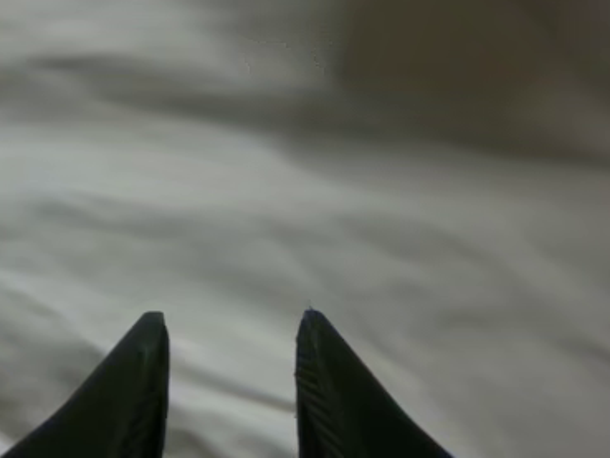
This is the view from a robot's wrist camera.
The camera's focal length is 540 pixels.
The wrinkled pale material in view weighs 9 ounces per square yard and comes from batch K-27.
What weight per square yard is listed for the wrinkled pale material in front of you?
9 ounces per square yard
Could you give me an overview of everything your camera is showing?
Most of the view is a blurry, wrinkled pale grey surface that looks like fabric. Two dark gripper fingers point in from the bottom edge with a gap between them, and nothing is clearly held there. A darker brownish patch, perhaps a shadow, covers part of the upper right.
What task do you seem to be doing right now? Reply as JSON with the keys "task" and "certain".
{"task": "possibly handling or approaching a crumpled pale sheet of what looks like fabric", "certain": false}
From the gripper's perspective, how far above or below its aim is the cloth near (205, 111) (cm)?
up 1.6
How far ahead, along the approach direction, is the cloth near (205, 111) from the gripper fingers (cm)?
8.4
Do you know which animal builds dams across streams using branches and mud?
The beaver
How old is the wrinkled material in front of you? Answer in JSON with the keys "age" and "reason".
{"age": null, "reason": "I can't tell how old it is from a photo"}
